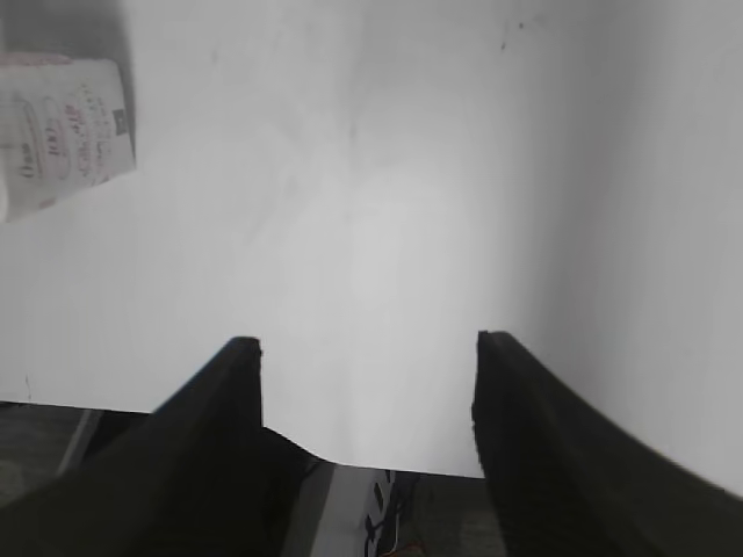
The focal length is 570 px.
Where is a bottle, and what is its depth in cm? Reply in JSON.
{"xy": [64, 105], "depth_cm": 21.5}
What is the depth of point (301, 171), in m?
0.268
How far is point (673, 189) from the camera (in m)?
0.253
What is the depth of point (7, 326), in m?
0.319
